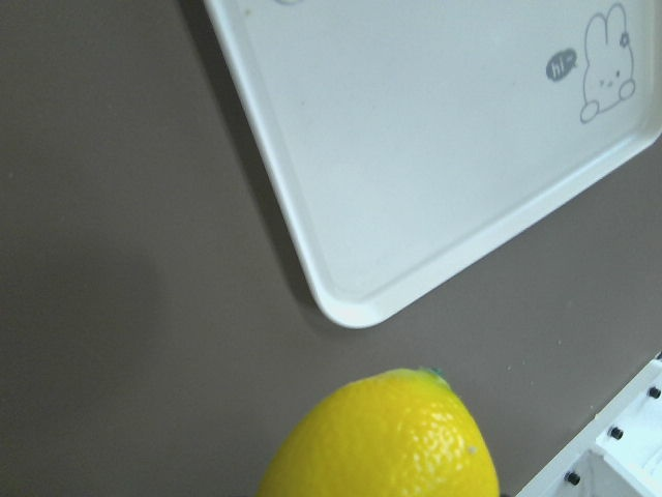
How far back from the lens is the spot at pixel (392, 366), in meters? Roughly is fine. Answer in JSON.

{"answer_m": 0.30}

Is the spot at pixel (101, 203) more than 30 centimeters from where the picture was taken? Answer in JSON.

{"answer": false}

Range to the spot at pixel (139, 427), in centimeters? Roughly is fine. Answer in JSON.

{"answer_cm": 22}

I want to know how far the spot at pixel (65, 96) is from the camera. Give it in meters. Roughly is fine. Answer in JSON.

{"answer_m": 0.17}

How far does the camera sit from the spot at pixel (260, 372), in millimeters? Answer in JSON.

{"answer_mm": 249}

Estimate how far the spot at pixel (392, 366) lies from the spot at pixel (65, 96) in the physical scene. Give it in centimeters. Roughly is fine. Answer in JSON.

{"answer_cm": 22}

